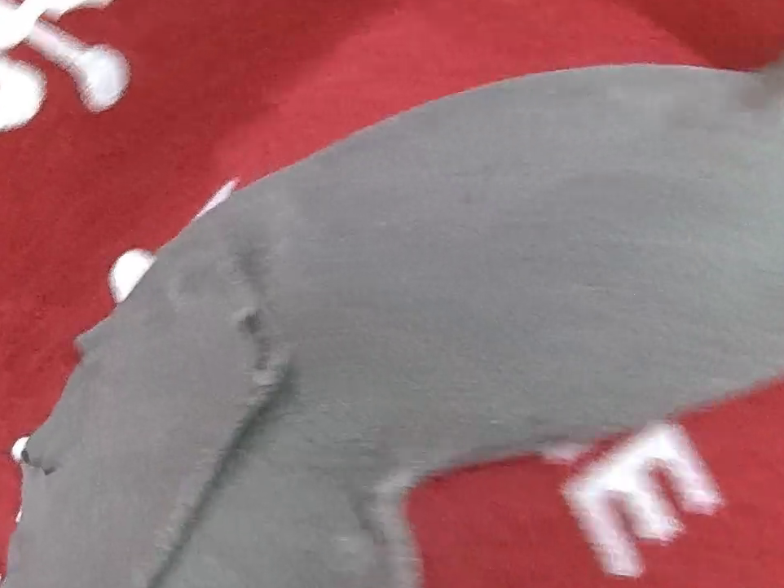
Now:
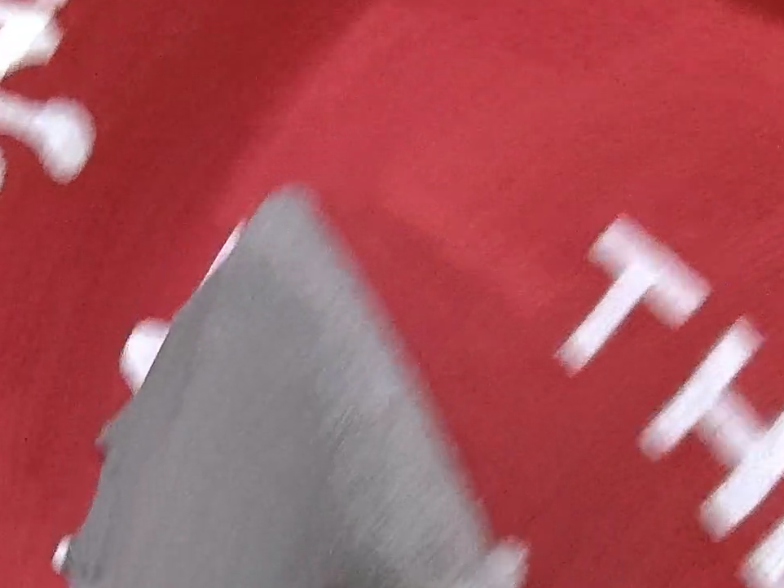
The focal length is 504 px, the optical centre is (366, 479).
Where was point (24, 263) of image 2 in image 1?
[44, 179]
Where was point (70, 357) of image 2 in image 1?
[66, 268]
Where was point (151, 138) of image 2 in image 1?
[178, 92]
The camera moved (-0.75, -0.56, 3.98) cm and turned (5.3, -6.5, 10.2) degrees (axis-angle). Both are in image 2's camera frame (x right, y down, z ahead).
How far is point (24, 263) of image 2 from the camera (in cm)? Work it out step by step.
Same point in image 1: (44, 179)
Lens distortion: too large to triangulate
Estimated depth: about 19.5 cm
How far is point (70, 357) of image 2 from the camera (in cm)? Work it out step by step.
Same point in image 1: (66, 268)
Lens distortion: too large to triangulate
Estimated depth: about 24.8 cm
